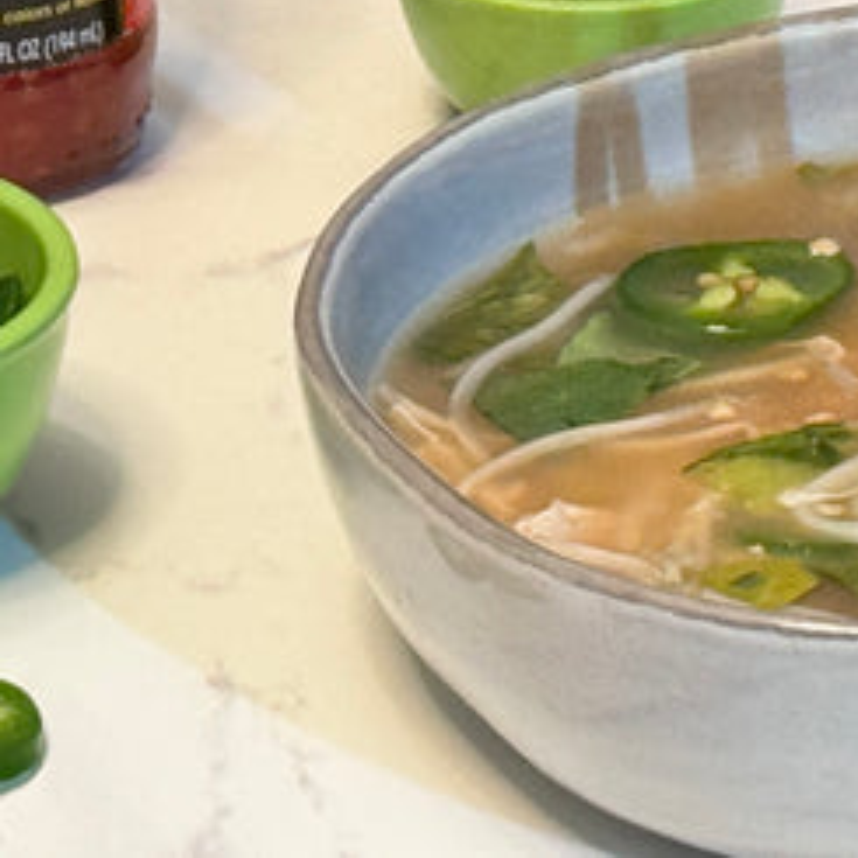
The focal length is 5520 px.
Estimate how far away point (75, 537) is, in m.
0.85
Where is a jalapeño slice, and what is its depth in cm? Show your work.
Location: (733, 288)
Edges: (621, 302), (852, 274)
Apparent size = sqrt((852 - 621)^2 + (302 - 274)^2) = 233 px
Real size ≈ 3.7 cm
Depth = focal length * real size / apparent size = 5520 * 3.7 / 233 = 87.7 cm
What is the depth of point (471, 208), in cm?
87.4
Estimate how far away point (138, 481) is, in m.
0.87
